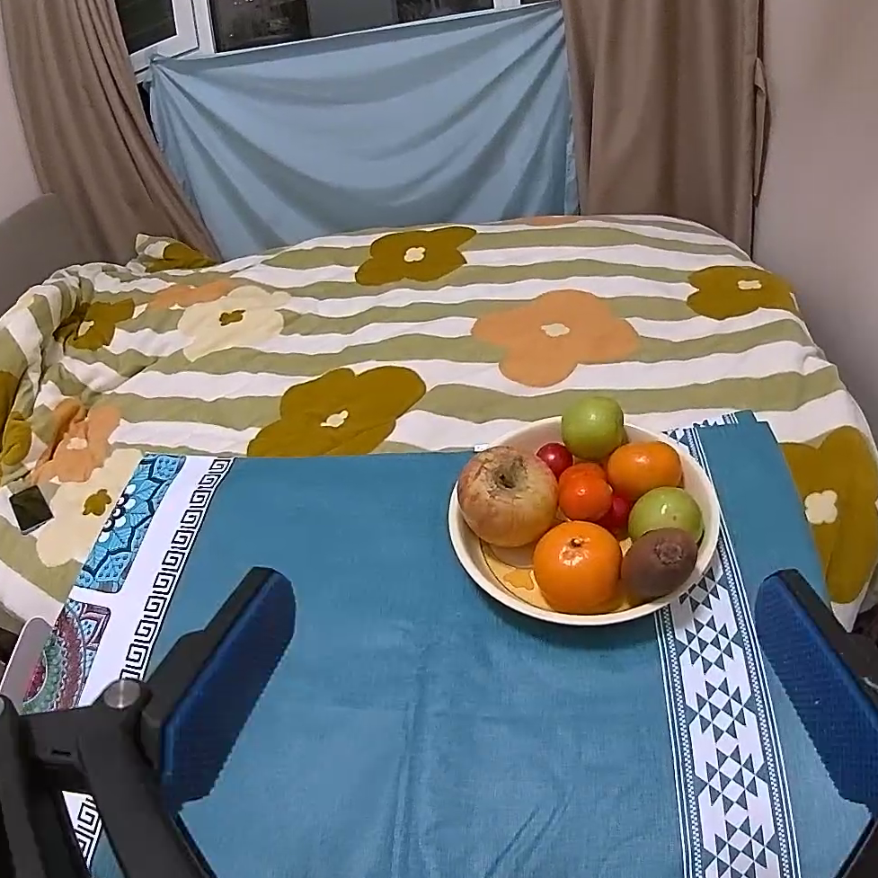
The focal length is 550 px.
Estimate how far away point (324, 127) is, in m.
1.395
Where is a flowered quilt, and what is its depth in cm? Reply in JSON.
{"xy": [427, 339], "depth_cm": 98.0}
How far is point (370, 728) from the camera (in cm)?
31.1
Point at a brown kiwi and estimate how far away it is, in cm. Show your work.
Position in the image: (661, 558)
Endpoints: (621, 583), (696, 542)
Size in the image = sqrt((696 - 621)**2 + (583 - 542)**2) = 85 px
Real size ~ 5.3 cm
Distance from the camera = focal length * real size / size in the image = 550 * 5.3 / 85 = 34.3 cm
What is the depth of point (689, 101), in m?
1.291
